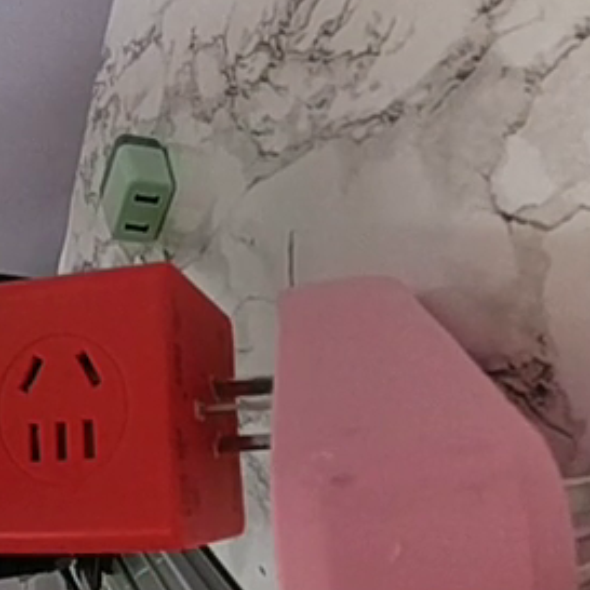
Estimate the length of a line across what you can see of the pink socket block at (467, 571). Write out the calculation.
Real size ≈ 2.9 cm
Edge pixels: (279, 571), (573, 571)
Size in pixels = 573 − 279 = 294 px
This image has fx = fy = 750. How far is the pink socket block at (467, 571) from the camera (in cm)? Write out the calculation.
Distance from the camera = focal length × real size ÷ size in pixels = 750 × 2.9 ÷ 294 = 7.4 cm
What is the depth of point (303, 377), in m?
0.101
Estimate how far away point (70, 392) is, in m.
0.142
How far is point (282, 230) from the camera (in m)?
0.260
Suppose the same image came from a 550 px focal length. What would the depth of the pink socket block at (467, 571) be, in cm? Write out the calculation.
Distance from the camera = focal length × real size ÷ size in pixels = 550 × 2.9 ÷ 294 = 5.4 cm
